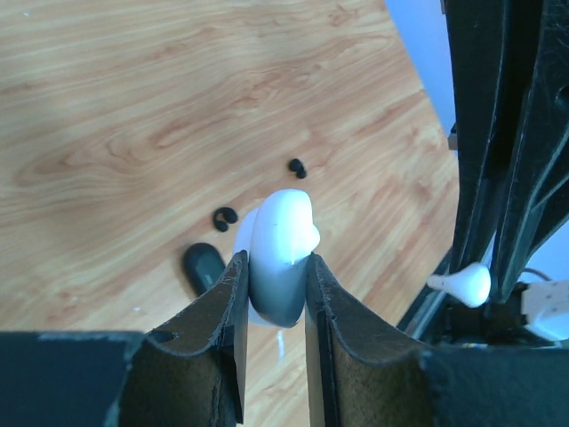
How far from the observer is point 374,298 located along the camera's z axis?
52.5cm

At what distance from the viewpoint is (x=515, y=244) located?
0.489ft

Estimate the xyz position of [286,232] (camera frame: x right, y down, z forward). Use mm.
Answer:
(1, 7, 135)

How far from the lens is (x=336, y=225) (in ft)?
1.670

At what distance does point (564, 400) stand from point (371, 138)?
23.20 inches

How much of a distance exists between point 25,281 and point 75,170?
0.097 meters

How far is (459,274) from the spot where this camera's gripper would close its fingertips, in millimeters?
73

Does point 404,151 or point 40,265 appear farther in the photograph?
point 404,151

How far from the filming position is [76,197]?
0.321 metres

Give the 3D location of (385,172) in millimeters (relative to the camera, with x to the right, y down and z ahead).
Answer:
(157, -64, 600)

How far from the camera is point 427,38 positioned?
0.709 meters

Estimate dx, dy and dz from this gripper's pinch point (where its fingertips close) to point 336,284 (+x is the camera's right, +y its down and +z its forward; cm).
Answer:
(1.7, 0.2, -3.6)

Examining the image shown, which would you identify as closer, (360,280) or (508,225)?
(508,225)

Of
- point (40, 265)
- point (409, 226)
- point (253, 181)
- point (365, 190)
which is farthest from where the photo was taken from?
point (409, 226)

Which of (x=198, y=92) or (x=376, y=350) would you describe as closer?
(x=376, y=350)

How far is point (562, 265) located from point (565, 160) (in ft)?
2.557

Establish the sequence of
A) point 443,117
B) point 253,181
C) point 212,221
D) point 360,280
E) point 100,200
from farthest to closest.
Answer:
1. point 443,117
2. point 360,280
3. point 253,181
4. point 212,221
5. point 100,200

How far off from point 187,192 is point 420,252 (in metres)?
0.401

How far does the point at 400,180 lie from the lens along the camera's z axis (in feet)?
2.040

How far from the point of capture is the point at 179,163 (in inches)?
15.19

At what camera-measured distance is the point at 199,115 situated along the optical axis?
41.3 centimetres

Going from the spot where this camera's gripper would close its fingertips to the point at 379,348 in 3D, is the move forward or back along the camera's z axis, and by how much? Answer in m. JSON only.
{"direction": "back", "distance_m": 0.080}

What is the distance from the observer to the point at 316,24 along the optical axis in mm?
570

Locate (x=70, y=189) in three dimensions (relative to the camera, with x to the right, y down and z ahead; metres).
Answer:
(-0.179, -0.020, 0.319)

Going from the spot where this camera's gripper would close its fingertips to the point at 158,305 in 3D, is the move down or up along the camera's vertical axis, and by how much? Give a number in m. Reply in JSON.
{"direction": "down", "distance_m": 0.064}

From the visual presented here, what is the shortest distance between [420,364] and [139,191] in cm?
35.1

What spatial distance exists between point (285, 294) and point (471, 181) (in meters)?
0.091
